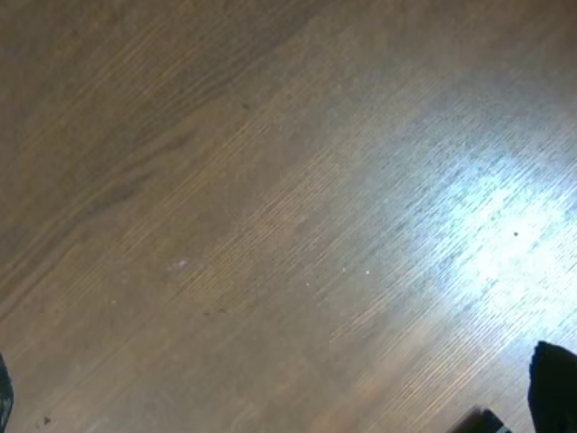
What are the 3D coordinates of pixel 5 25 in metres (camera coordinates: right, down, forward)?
(-0.183, -0.123, 0.303)

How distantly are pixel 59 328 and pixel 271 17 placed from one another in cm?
26.2

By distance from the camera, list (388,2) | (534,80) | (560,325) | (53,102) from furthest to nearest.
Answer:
(560,325)
(534,80)
(388,2)
(53,102)

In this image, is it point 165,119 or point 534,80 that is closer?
point 165,119

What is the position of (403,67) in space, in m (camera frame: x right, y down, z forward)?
(0.080, -0.105, 0.352)

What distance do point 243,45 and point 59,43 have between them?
12.1 centimetres

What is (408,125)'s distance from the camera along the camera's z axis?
1.183 ft

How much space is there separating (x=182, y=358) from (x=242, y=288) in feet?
0.22

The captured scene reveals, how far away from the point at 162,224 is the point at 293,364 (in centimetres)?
14.4

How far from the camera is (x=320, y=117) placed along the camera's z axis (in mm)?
349

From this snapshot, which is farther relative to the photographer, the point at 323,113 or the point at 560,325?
the point at 560,325

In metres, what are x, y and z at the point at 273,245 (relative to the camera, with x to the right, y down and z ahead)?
(-0.012, 0.021, 0.361)

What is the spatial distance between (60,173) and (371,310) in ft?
0.80

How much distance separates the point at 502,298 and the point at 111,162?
0.31 metres

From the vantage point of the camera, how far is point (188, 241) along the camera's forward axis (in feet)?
1.15

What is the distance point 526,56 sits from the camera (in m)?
0.36

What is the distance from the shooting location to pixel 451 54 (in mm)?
356

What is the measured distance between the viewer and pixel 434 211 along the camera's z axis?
1.236ft

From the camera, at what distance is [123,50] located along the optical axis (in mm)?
318

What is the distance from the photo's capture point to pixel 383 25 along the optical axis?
13.55 inches

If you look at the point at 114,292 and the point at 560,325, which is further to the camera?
the point at 560,325

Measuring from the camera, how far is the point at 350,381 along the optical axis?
0.39 m

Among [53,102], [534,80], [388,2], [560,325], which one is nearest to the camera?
[53,102]
